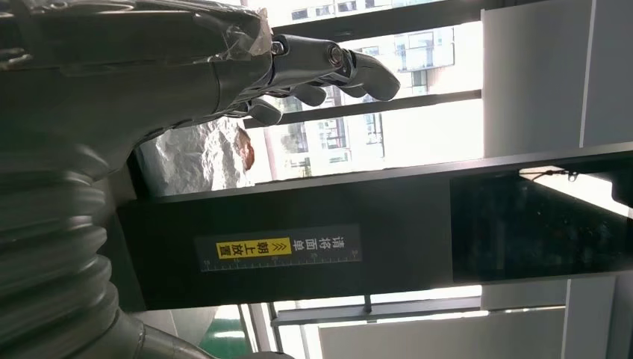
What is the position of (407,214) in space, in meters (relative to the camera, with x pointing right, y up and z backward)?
(0.090, -0.032, -0.326)

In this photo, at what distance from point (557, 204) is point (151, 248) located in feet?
1.417

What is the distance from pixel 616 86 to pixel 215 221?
150.9 centimetres

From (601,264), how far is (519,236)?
0.258 ft

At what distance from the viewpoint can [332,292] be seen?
14.06 inches

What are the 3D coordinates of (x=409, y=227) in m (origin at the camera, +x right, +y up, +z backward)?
(0.093, -0.046, -0.329)

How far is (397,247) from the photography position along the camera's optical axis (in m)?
0.335

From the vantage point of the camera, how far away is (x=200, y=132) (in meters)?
0.448

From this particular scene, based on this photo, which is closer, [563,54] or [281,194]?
[281,194]

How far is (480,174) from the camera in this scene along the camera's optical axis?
0.309 metres

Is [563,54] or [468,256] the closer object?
[468,256]

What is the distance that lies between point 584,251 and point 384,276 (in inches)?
7.58

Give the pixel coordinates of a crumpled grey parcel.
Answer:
[201,152]

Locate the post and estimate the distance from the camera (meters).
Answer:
(374, 239), 0.336 meters

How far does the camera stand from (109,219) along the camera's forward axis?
13.69 inches

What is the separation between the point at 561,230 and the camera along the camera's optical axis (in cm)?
30.6

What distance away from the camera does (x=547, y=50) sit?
1.311m

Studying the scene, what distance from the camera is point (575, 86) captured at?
1.314m
